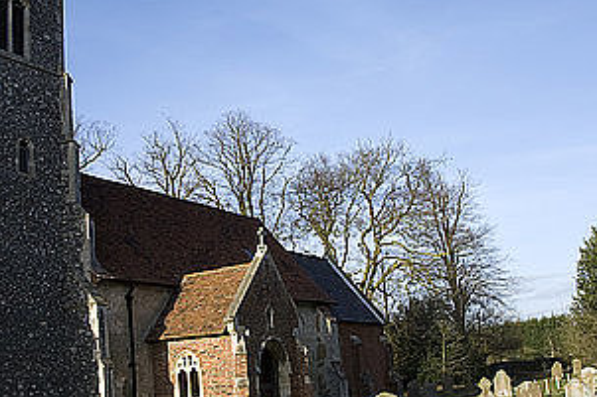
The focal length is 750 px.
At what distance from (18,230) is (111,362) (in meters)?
4.46

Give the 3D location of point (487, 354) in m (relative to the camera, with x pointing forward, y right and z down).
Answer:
(44.10, 10.97, 9.14)

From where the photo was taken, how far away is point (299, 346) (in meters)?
23.4

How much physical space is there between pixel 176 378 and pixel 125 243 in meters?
4.73

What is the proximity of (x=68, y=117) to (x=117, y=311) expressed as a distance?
5.94m

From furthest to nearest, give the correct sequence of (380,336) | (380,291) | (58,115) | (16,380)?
1. (380,291)
2. (380,336)
3. (58,115)
4. (16,380)

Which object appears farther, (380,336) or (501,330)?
(501,330)

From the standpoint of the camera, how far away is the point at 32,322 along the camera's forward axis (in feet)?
63.0

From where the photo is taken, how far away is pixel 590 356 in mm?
24409

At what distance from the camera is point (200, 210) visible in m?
29.5

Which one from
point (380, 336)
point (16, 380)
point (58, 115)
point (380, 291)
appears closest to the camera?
point (16, 380)

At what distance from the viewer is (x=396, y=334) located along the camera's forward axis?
39144 mm

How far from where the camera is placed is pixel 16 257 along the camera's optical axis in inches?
764

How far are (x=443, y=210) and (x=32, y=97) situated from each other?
28693mm

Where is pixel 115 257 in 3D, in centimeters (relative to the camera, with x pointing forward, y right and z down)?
(2277, -563, 183)

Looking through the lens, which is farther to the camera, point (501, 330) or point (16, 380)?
point (501, 330)

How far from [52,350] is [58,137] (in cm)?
634

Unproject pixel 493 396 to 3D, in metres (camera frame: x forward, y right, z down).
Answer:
(29.73, 7.64, 7.81)

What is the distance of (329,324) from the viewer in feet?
96.0

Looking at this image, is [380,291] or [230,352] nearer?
[230,352]

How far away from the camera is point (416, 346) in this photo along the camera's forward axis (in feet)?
127

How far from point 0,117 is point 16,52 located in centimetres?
240

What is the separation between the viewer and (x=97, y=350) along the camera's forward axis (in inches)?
799
